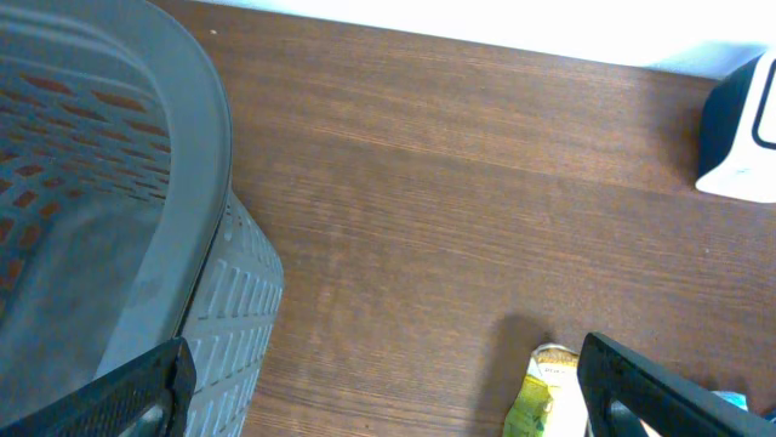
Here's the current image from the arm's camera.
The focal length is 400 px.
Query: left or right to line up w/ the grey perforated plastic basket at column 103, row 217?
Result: left
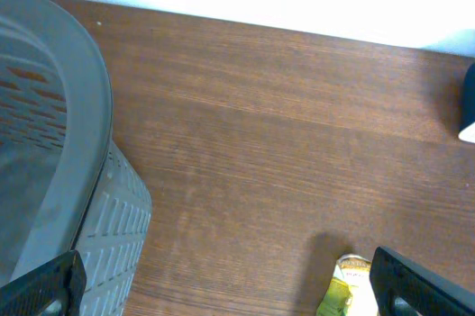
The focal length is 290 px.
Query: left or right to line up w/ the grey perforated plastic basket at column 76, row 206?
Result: left
